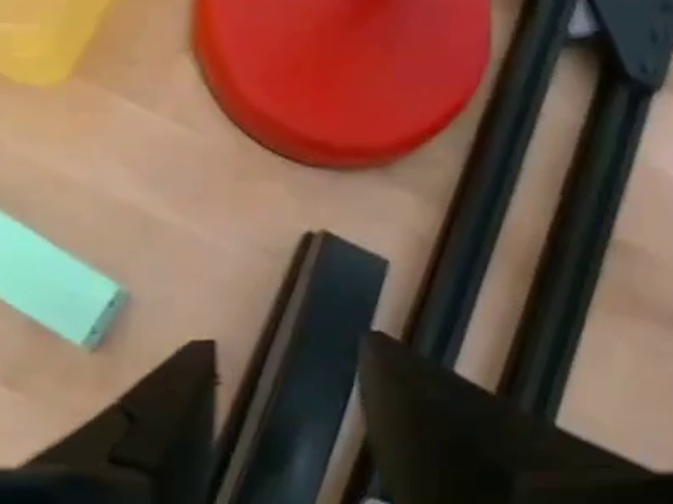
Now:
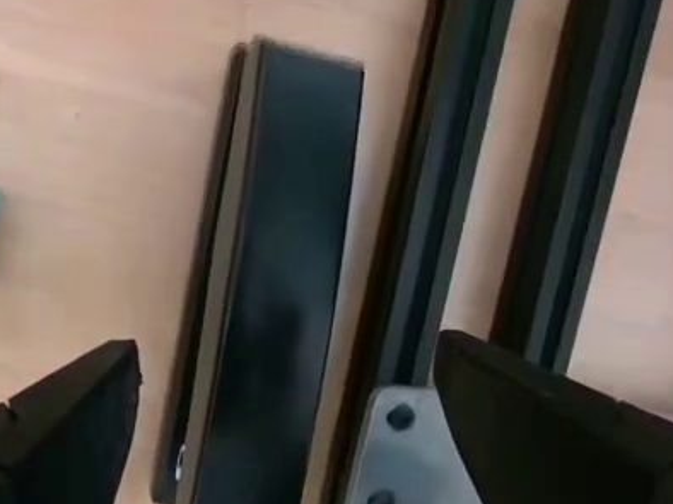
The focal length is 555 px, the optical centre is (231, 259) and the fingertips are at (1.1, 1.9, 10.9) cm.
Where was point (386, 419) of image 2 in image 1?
out of view
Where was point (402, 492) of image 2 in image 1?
out of view
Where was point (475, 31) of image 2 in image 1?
[470, 250]
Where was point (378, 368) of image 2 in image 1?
[368, 487]
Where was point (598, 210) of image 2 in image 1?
[557, 388]
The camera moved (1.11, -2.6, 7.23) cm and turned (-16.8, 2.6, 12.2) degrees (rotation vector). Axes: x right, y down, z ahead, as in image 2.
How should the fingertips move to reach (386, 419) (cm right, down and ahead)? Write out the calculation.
Same point in image 1: out of view, so can't triangulate
Depth by eye ≈ 19.2 cm
Right of the camera = (x − centre x) × depth ÷ focal length = (386 − 231) × 19.2 ÷ 555 = 5.4 cm
Down from the camera = (y − centre y) × depth ÷ focal length = (419 − 259) × 19.2 ÷ 555 = 5.5 cm
Offset = (right, down, depth) − fingertips = (5.4, 5.5, 19.2) − (1.1, 1.9, 10.9) = (4.3, 3.6, 8.3) cm
If I closed now, would that point be between the fingertips? no
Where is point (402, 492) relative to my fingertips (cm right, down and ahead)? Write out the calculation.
Same point in image 1: out of view, so can't triangulate
Depth by eye ≈ 19.2 cm
Right of the camera = (x − centre x) × depth ÷ focal length = (402 − 231) × 19.2 ÷ 555 = 5.9 cm
Down from the camera = (y − centre y) × depth ÷ focal length = (492 − 259) × 19.2 ÷ 555 = 8.1 cm
Offset = (right, down, depth) − fingertips = (5.9, 8.1, 19.2) − (1.1, 1.9, 10.9) = (4.8, 6.2, 8.3) cm
If I closed now, would that point be between the fingertips? no
